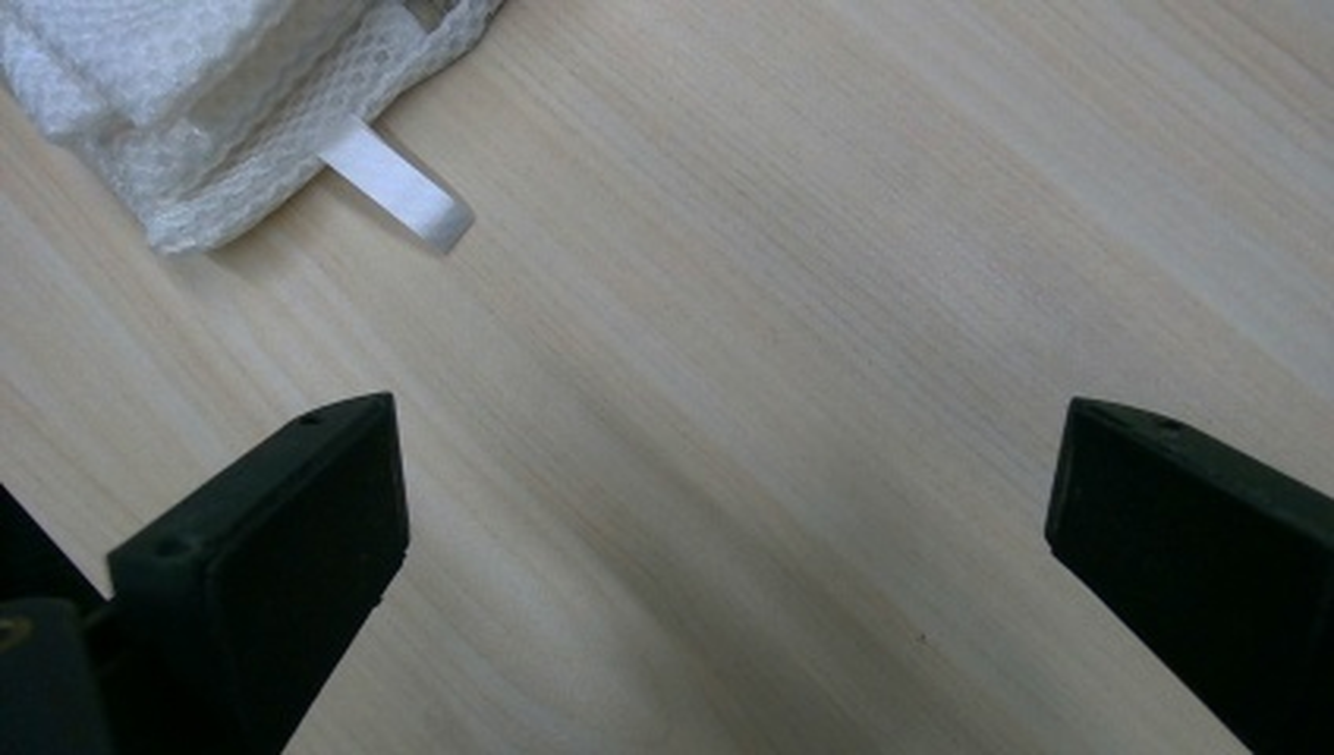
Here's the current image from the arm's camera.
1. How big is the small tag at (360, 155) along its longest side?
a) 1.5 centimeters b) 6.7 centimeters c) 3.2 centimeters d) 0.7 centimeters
c)
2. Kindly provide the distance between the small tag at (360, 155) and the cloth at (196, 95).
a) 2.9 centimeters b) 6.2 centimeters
a)
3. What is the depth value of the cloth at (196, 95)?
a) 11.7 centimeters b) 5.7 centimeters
a)
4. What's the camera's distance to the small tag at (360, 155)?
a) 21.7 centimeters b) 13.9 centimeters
b)
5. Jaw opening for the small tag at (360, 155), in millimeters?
10 millimeters
